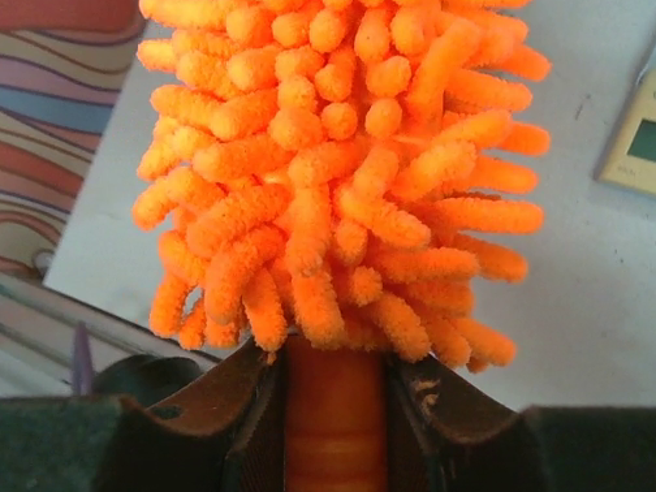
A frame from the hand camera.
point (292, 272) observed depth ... 4.1 inches.
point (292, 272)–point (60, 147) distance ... 18.8 inches.
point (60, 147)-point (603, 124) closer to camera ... Point (603, 124).
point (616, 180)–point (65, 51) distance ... 18.6 inches.
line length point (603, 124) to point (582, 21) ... 2.9 inches.
